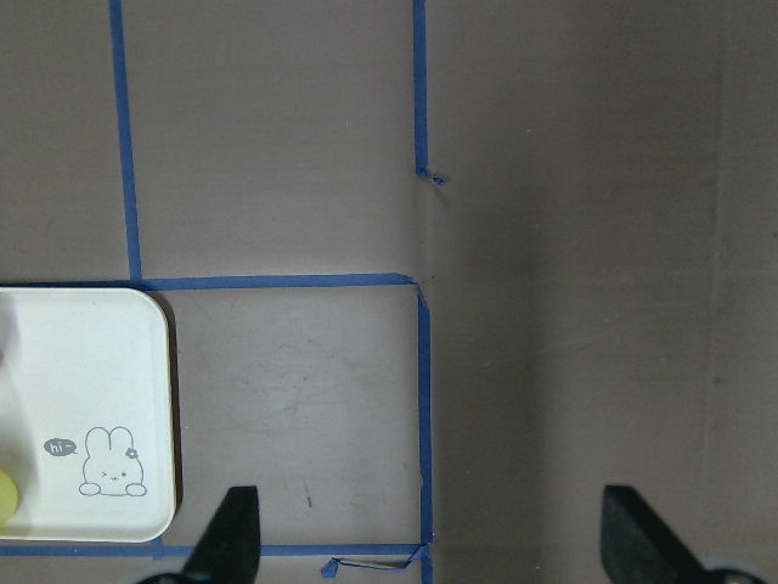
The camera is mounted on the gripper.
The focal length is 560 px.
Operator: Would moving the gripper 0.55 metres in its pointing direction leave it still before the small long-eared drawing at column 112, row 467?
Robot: Nope
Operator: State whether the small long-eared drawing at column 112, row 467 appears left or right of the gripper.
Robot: Left
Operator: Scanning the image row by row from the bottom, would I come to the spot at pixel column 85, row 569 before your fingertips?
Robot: Yep
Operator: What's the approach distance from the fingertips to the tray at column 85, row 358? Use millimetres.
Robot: 314 millimetres
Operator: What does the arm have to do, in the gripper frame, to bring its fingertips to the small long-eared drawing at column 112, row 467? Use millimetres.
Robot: Left: 258 millimetres, down: 130 millimetres, forward: 315 millimetres
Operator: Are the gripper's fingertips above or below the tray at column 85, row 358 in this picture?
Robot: Below
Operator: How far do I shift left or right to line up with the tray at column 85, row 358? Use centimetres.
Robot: Left: 27.5 centimetres
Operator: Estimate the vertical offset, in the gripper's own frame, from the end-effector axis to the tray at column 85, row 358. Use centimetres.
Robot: Down: 3.3 centimetres
